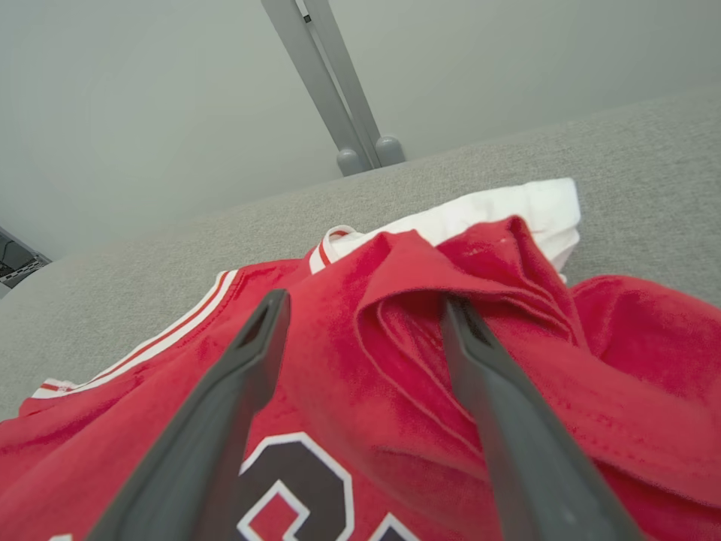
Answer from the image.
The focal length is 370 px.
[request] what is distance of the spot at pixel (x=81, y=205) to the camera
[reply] 82.0 cm
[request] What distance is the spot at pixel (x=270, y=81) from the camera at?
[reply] 54.4 cm
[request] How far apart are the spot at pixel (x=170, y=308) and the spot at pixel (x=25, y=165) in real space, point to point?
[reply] 79.2 cm
